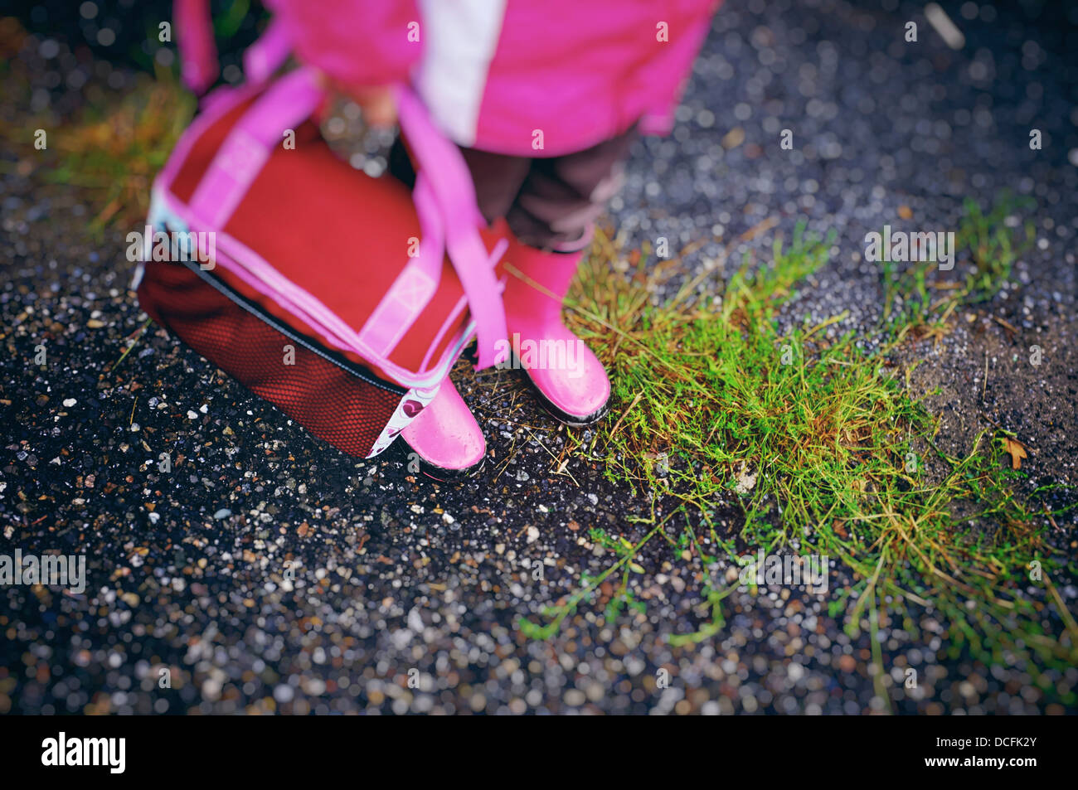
As seen in the photo, which lies farther from the camera: the bag zipper or the pink rubber boot at pixel x=550, y=336? pink rubber boot
What is the maximum extent of the red mesh pocket, in cm? Leave out the unit. 23.0
Could you work out the distance between the pink rubber boot at pixel x=550, y=336 and the bag zipper at pixel x=289, y=330, in cm? Leave out the unit. 26.0
Please report the distance between the lens and the red mesh pocket. I need it in cm. Leave out the unit. 64.5
